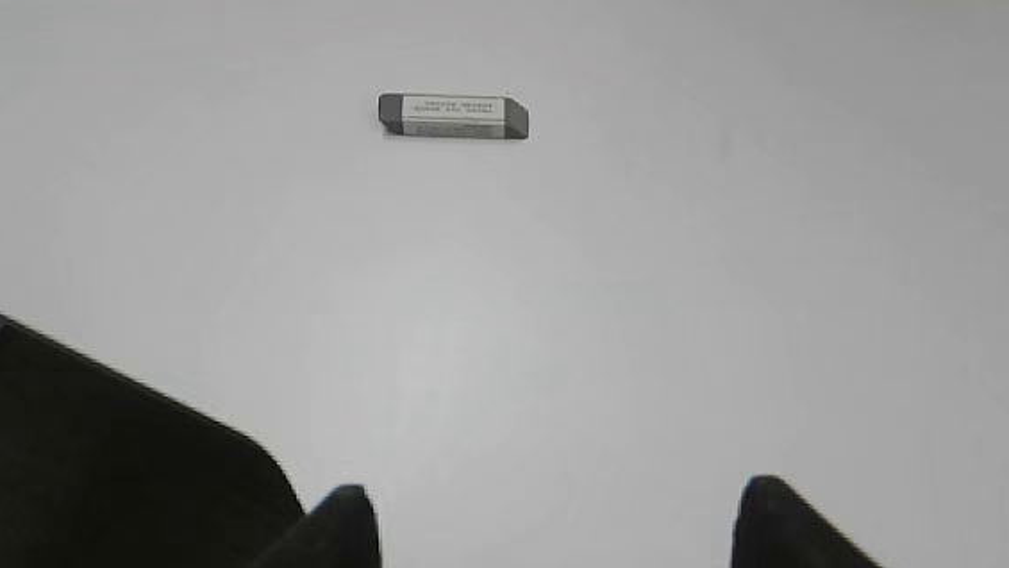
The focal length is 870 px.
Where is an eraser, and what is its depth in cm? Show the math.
Pixel: (422, 115)
Edge pixels: (378, 114), (526, 119)
Size in pixels = √((526 − 378)² + (119 − 114)²) = 148 px
Physical size ≈ 6.3 cm
Distance from the camera = focal length × physical size ÷ size in pixels = 870 × 6.3 ÷ 148 = 37.0 cm
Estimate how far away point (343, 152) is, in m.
0.38
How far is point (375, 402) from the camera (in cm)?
33.4
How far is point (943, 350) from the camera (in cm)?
35.8
